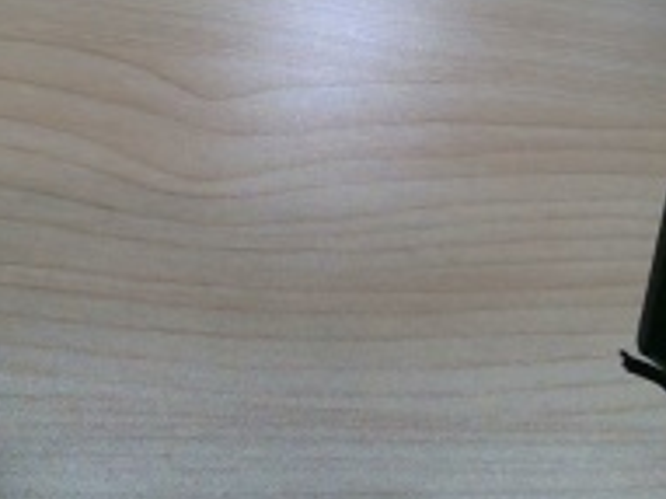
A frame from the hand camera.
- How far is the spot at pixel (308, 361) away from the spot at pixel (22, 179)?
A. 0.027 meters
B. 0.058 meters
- B. 0.058 meters
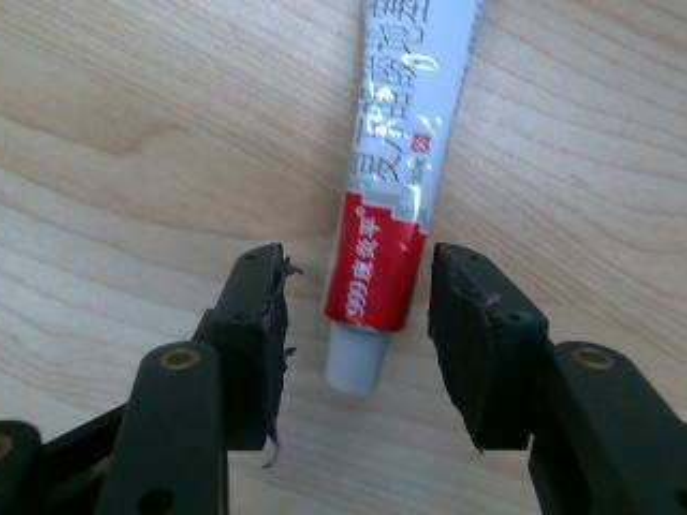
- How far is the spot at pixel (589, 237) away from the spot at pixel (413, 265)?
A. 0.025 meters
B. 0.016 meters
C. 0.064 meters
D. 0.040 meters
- C. 0.064 meters
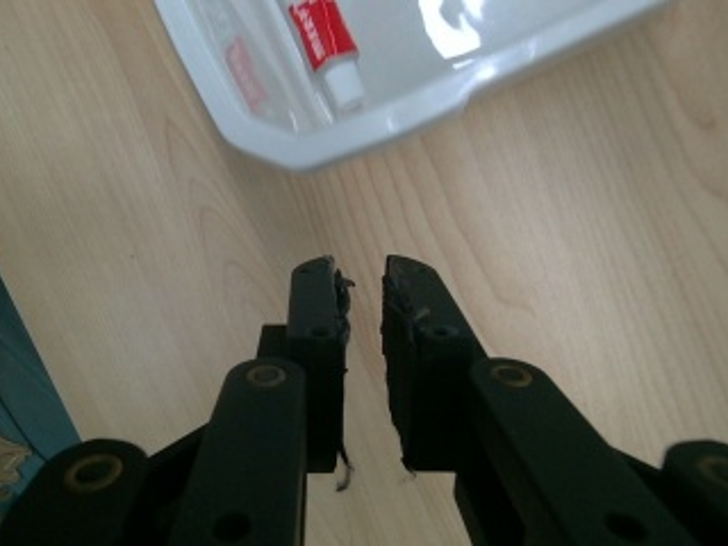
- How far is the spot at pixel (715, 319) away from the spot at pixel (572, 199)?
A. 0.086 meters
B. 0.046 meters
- A. 0.086 meters
